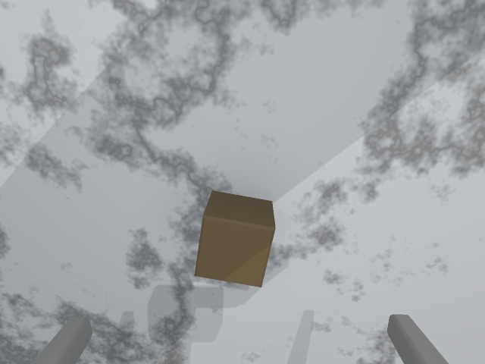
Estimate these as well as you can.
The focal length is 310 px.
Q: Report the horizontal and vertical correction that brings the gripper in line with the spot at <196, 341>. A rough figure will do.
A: Left by 1in and down by 3in
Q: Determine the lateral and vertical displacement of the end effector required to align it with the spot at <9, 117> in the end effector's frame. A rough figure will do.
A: Left by 5in and up by 2in
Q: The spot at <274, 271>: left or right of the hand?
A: Right
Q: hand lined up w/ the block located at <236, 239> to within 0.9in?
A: Yes
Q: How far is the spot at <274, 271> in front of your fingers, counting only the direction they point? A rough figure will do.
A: Roughly 3in
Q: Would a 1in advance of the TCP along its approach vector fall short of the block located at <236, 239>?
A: Yes
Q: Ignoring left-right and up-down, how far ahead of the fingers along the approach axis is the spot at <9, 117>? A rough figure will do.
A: Roughly 3in
